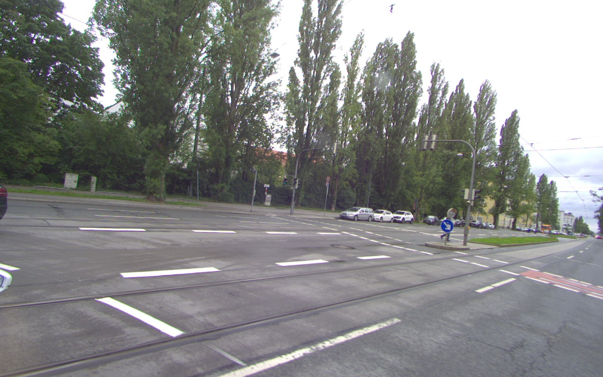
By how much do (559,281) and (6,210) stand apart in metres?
13.5

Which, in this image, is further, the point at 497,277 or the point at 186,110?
the point at 186,110

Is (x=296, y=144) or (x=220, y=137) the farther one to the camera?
(x=296, y=144)

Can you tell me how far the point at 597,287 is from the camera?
30.1 ft

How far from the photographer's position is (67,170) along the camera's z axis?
2301 centimetres

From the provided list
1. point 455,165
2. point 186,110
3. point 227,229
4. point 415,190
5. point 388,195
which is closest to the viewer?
point 227,229

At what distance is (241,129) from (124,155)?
13.0 metres

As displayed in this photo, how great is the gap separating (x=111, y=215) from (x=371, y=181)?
4904 cm

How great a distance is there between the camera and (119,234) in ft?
25.9

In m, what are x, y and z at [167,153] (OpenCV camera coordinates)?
(-9.12, -2.80, 20.86)

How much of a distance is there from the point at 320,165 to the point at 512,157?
5986cm

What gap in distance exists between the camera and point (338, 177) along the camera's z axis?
42521 mm

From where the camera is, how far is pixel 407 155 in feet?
156

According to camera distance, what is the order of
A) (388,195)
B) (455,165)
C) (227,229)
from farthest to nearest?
1. (455,165)
2. (388,195)
3. (227,229)

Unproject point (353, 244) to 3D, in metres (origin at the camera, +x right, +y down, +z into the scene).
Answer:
(1.95, 1.76, 11.94)

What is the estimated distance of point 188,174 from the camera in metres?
29.1

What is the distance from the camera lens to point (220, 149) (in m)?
29.1

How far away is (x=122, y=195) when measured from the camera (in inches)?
924

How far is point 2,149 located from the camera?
1997 centimetres

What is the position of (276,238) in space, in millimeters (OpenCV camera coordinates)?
(-925, 1401, 10891)

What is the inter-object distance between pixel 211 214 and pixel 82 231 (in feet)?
35.3

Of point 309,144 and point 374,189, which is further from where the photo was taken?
point 374,189

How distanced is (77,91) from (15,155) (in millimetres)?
15336
